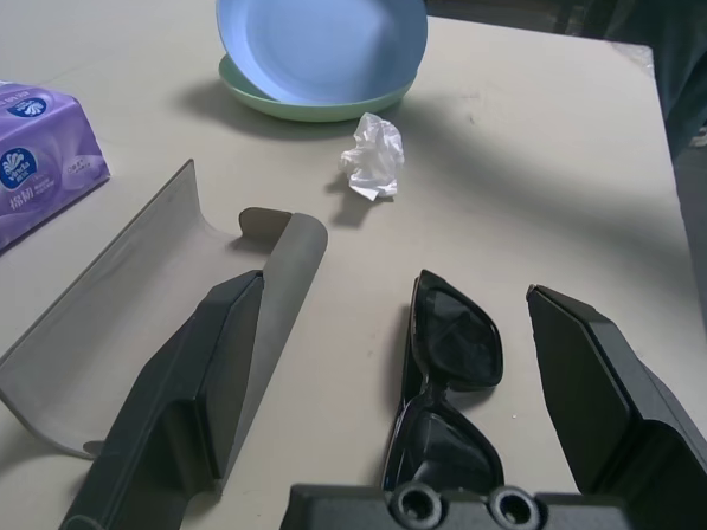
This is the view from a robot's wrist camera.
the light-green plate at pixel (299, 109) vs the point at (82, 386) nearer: point at (82, 386)
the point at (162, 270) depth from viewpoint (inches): 10.9
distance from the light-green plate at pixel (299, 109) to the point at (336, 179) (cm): 8.3
